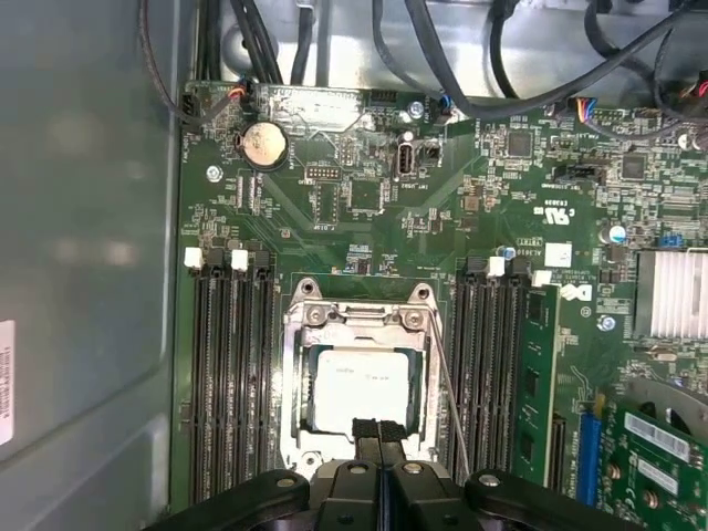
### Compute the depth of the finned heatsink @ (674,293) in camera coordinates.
about 21.0cm

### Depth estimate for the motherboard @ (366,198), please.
about 21.4cm

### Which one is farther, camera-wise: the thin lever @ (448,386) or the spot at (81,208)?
the thin lever @ (448,386)

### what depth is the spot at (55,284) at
about 12.5cm

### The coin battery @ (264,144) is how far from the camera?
about 20.5cm

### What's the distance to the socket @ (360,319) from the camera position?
about 21.0cm

